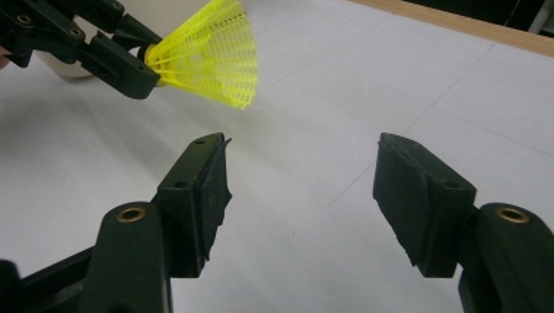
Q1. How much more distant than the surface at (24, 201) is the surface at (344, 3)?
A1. 8.7 inches

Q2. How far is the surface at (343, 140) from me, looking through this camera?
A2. 9.2 inches

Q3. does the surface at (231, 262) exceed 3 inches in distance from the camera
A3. yes

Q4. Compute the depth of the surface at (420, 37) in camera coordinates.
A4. 13.6 inches

